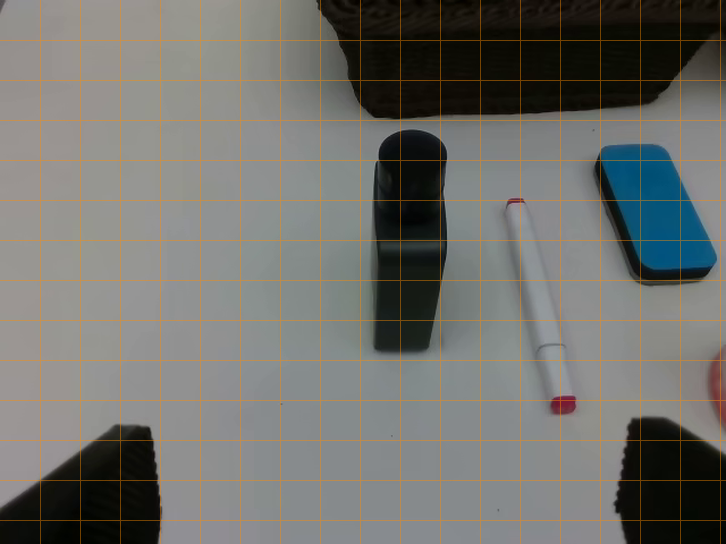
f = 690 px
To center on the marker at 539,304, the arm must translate right.
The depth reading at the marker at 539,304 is 42.1 centimetres.
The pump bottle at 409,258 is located 21.4 centimetres from the end effector's fingertips.
